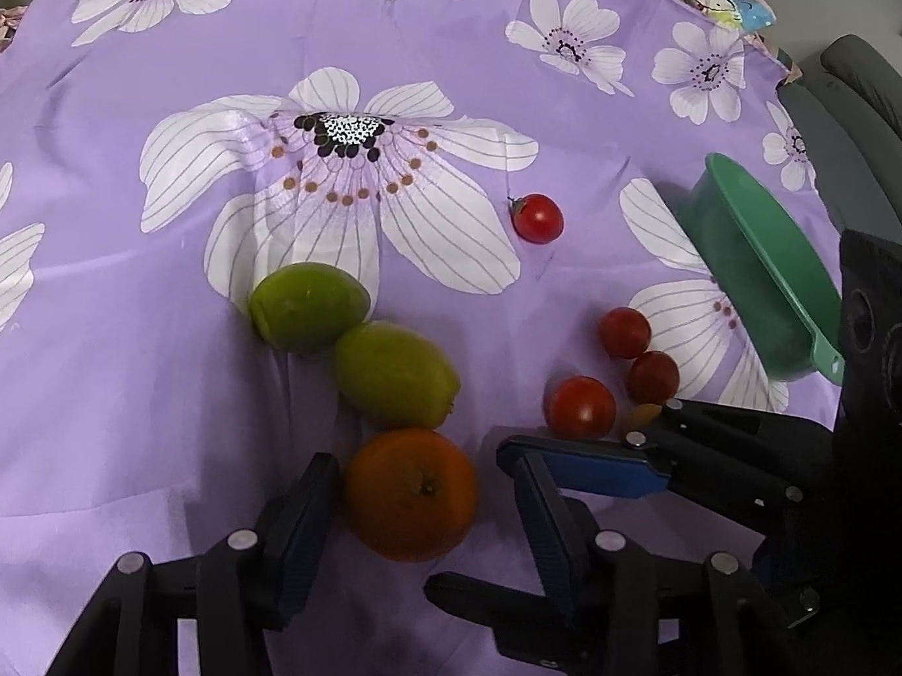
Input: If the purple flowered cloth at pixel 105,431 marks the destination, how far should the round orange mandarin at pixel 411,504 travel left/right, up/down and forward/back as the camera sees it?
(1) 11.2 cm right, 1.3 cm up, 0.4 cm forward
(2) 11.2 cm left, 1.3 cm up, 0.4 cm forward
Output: (2)
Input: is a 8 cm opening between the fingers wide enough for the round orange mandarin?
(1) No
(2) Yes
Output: (2)
